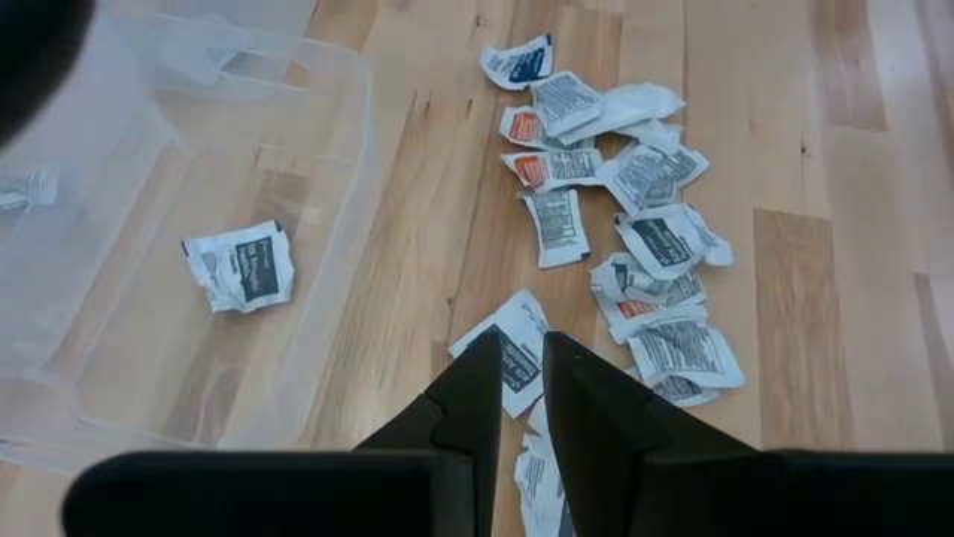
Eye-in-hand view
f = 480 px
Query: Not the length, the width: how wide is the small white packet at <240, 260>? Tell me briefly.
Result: Around 50 millimeters, I'd say.
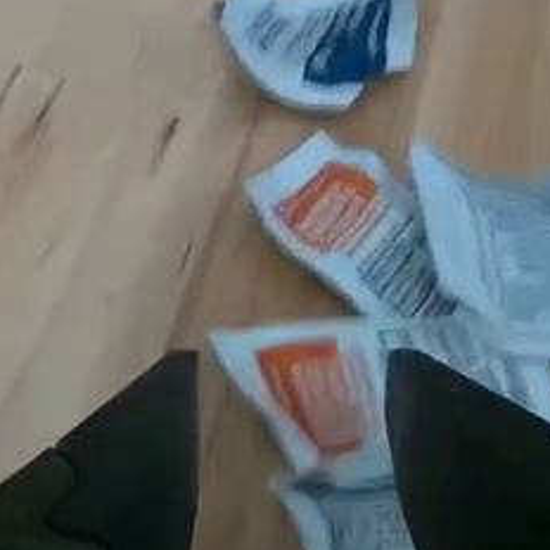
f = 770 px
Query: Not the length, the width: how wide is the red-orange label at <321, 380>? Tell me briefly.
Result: Around 16 millimeters, I'd say.
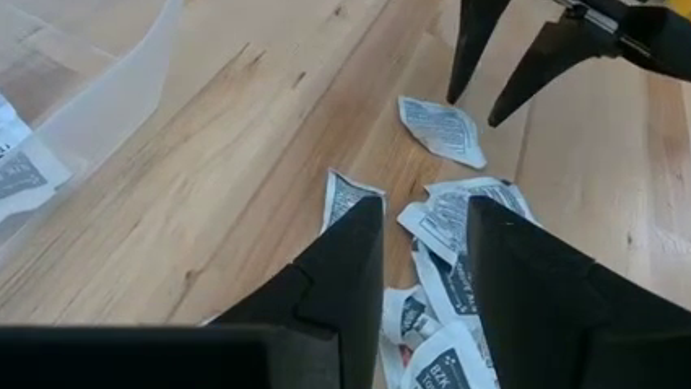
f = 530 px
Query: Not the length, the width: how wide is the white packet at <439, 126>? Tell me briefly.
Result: Around 49 millimeters, I'd say.
